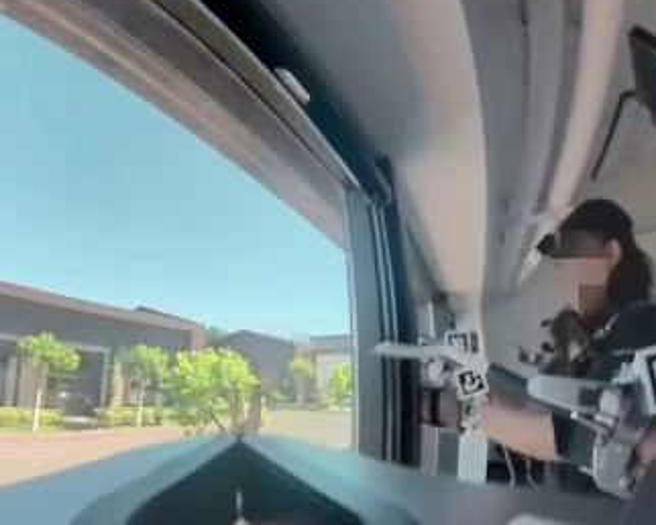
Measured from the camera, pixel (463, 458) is two thousand three hundred seventy-eight millimetres away.
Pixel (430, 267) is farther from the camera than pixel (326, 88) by one thousand fifty millimetres.
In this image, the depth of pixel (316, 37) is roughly four hundred ninety-three millimetres.
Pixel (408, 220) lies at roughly one thousand one hundred sixty-seven millimetres from the camera.
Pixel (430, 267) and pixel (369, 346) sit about one thousand eighty-nine millimetres from each other.
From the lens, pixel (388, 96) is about six hundred thirty-eight millimetres away.
